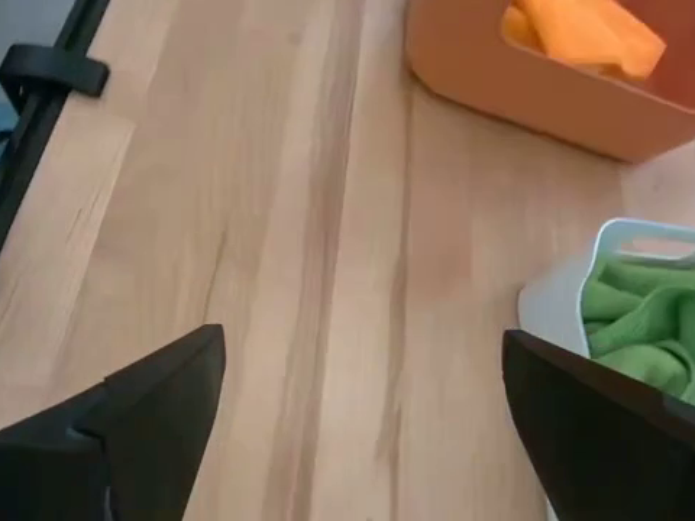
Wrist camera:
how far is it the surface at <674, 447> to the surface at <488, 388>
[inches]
9.4 in.
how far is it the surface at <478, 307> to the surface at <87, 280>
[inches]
9.2 in.
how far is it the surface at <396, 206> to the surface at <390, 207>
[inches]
0.2 in.
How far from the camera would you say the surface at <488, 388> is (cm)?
29.1 cm.
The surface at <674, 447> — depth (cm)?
6.3 cm.
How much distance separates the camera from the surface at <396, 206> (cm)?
32.1 cm.
